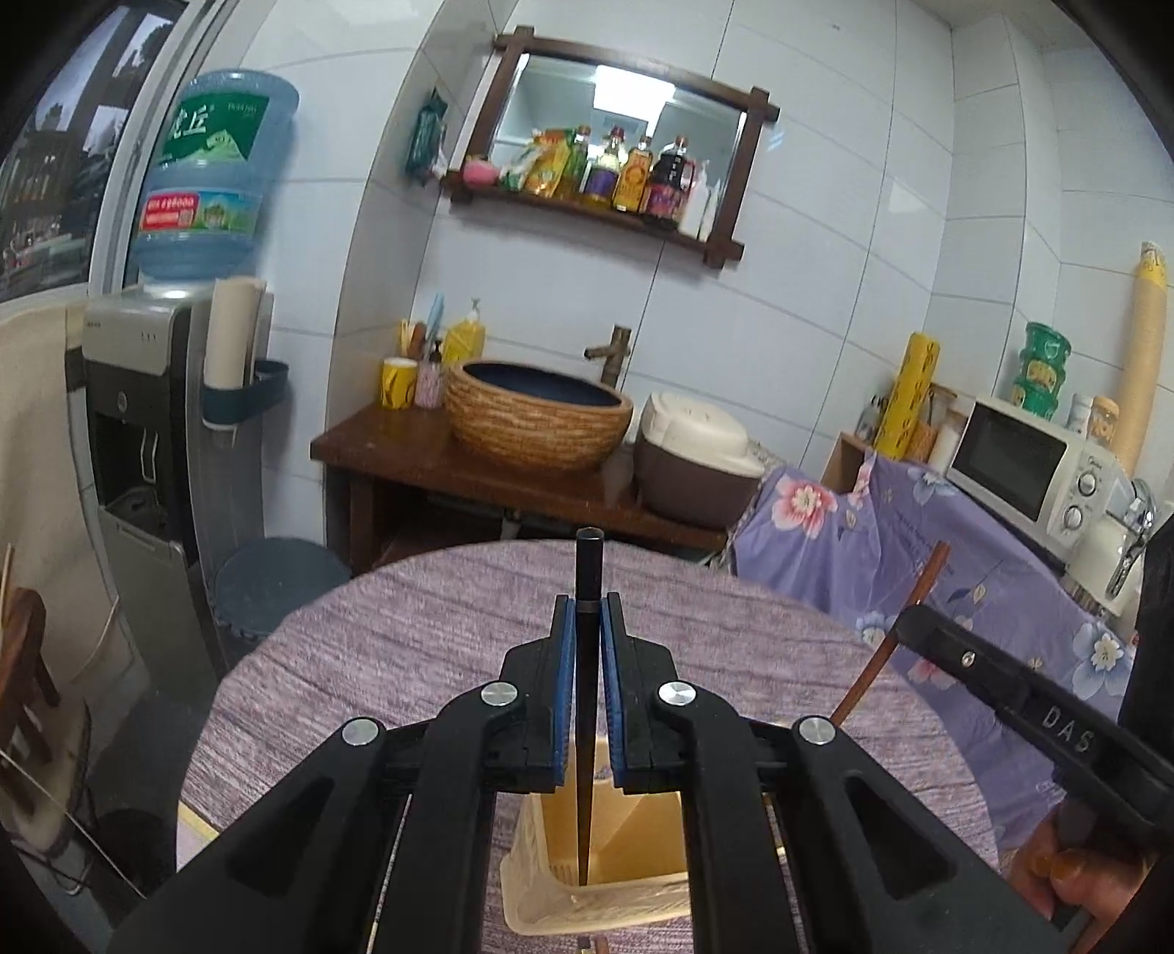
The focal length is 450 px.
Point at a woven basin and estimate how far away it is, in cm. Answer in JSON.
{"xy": [523, 415], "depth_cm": 73.5}
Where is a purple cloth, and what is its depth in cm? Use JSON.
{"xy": [845, 555], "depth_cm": 80.3}
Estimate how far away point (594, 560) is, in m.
0.12
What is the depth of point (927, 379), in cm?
92.9
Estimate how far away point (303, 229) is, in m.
0.60
